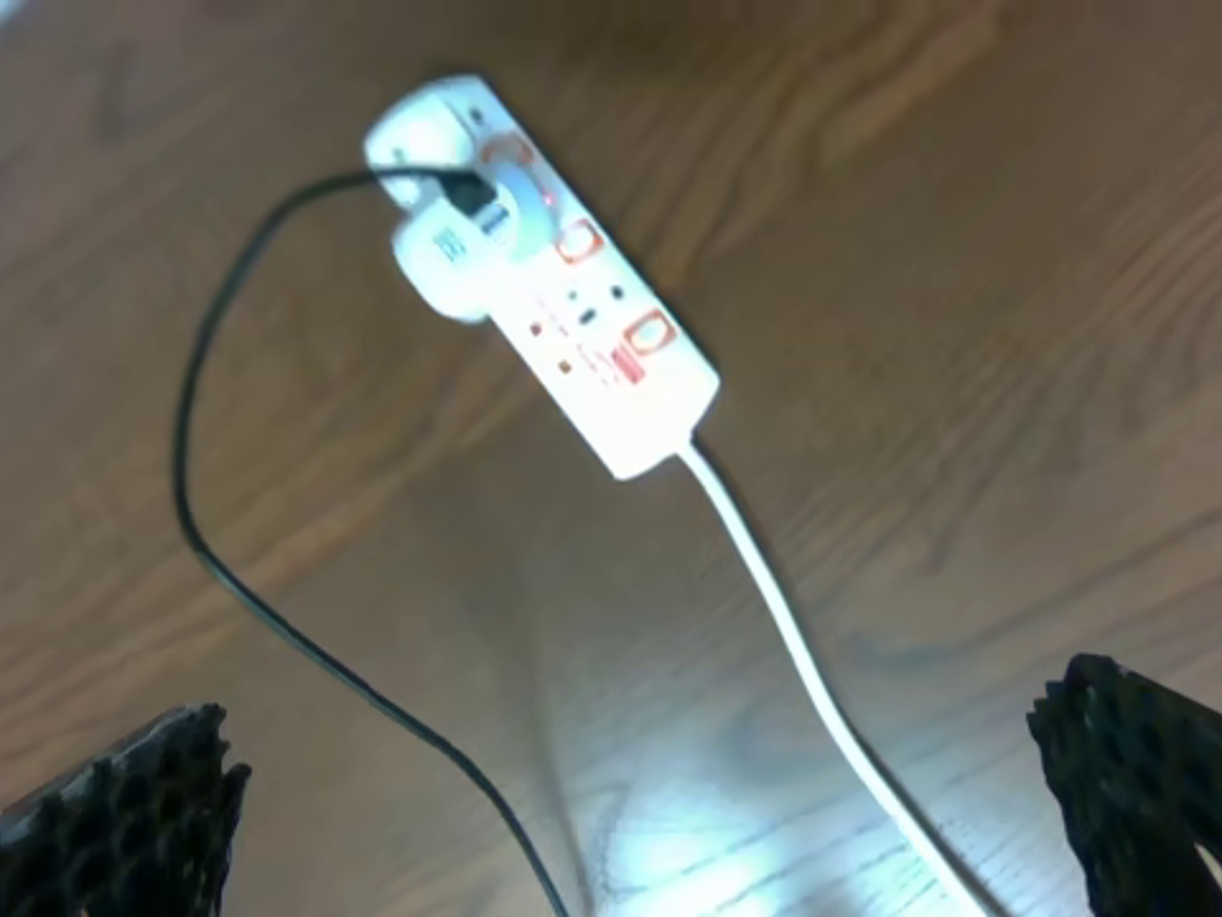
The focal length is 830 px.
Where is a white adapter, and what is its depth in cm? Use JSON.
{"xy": [520, 266], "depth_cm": 36.0}
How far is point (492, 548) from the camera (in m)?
0.407
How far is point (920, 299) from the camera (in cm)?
38.3
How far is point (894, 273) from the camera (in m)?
0.384
